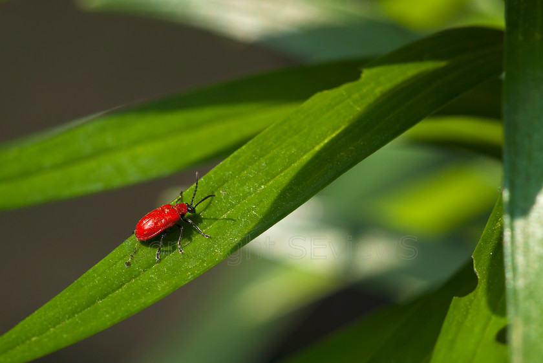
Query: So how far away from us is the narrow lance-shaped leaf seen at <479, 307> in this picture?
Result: 82 millimetres.
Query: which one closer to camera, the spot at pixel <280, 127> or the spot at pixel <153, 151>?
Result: The spot at pixel <280, 127>.
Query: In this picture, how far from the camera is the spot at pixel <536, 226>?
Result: 73 millimetres.
